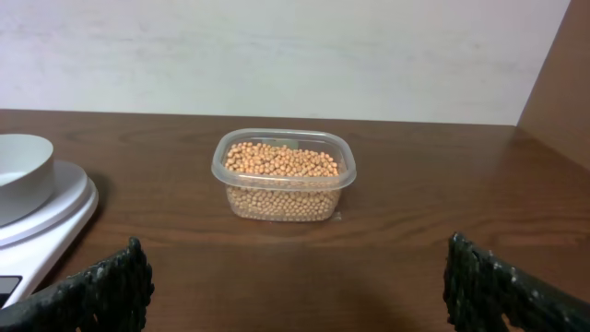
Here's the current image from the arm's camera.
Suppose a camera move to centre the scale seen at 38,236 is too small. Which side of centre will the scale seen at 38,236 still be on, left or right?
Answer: left
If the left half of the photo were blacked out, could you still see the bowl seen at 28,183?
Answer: no
